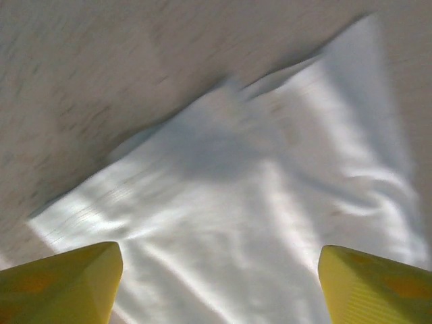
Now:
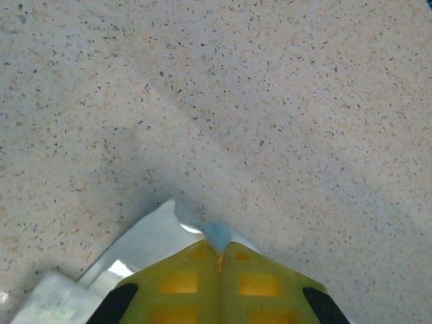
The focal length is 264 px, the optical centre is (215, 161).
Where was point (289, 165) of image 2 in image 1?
[396, 93]
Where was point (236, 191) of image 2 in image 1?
[362, 93]
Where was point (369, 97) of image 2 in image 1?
out of view
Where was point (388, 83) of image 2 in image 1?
out of view
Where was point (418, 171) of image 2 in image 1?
out of view
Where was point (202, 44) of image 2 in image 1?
out of view
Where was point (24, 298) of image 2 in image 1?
[210, 92]
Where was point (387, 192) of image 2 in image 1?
out of view
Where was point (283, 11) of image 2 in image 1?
out of view
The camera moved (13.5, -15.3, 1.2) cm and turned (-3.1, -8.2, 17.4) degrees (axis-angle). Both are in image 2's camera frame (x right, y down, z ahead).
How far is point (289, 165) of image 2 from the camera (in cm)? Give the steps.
In image 1: (396, 93)
Lens distortion: small
Corrected for the turn = (396, 93) rotated by (3.1, 8.2, -17.4) degrees = (426, 4)
Shift in y = 4 - 165 = -161 px
Pixels from centre = 4 - 161 = -157 px
Depth = (focal length * move down - pixels from centre * move ahead) / shift = (264 * (-15.3) - (-157) * 1.2) / (-161) = (-4039.2 - (-188.4)) / (-161) = -3850.8 / (-161) = 23.9 cm
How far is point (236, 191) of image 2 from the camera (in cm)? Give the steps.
In image 1: (362, 93)
Lens distortion: small
Corrected for the turn = (362, 93) rotated by (3.1, 8.2, -17.4) degrees = (386, 19)
Shift in y = 19 - 191 = -172 px
Pixels from centre = 19 - 161 = -142 px
Depth = (focal length * move down - pixels from centre * move ahead) / shift = (264 * (-15.3) - (-142) * 1.2) / (-172) = (-4039.2 - (-170.4)) / (-172) = -3868.8 / (-172) = 22.5 cm
